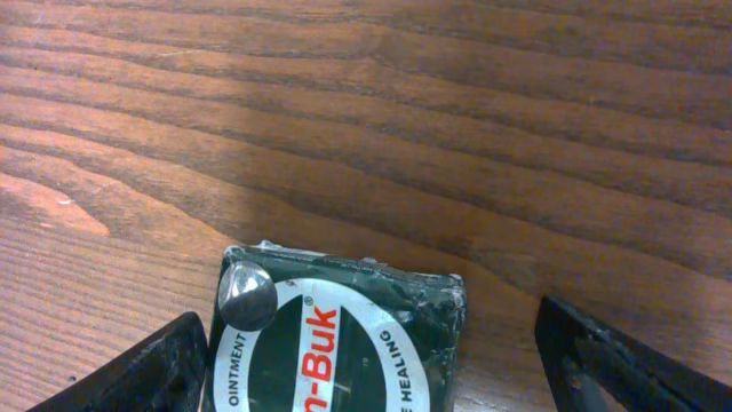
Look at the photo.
Q: I need to know whether the small green Zam-Buk box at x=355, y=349 is less than 0.9 in from the hand's fingertips.
A: yes
